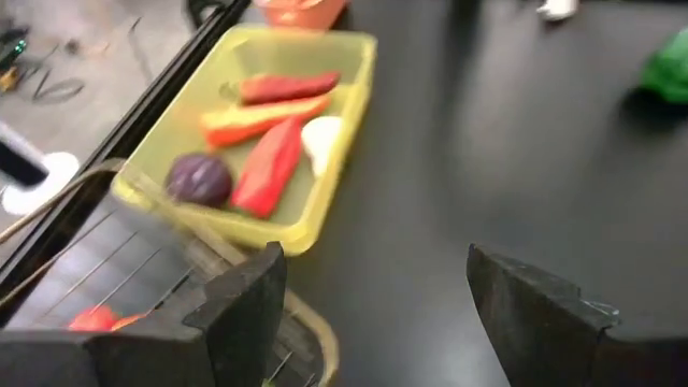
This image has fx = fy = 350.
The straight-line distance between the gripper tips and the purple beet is 0.26 meters.
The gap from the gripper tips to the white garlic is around 0.26 meters.
